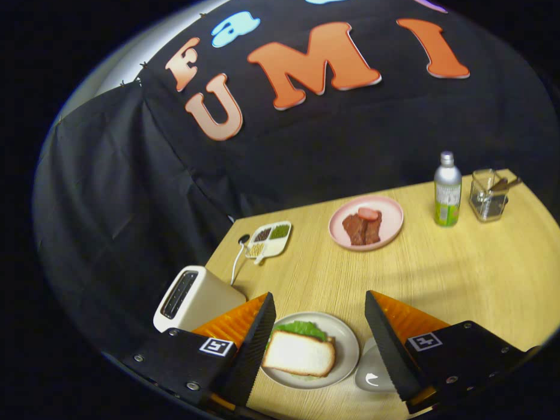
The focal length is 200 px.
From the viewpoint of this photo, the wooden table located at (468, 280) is 20.5 cm away.
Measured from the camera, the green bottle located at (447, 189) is 27.6 cm away.
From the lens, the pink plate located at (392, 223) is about 44.0 cm away.
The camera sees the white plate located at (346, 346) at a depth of 23.7 cm.
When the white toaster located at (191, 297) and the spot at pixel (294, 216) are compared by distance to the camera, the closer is the white toaster located at (191, 297).
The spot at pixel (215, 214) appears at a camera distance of 114.6 cm.
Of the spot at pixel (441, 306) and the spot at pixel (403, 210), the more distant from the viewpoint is the spot at pixel (403, 210).
